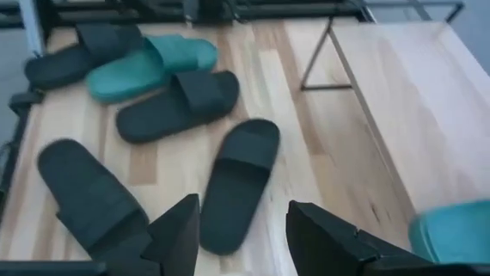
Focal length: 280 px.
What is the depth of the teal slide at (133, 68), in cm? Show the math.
Actual size: about 25.8 cm
Edge pixels: (87, 85), (210, 42)
Apparent size = sqrt((210 - 87)^2 + (85 - 42)^2) = 130 px
Depth = focal length * actual size / apparent size = 280 * 25.8 / 130 = 55.6 cm
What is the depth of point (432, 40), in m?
0.427
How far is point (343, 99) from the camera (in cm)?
55.7
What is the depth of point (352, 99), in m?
0.558
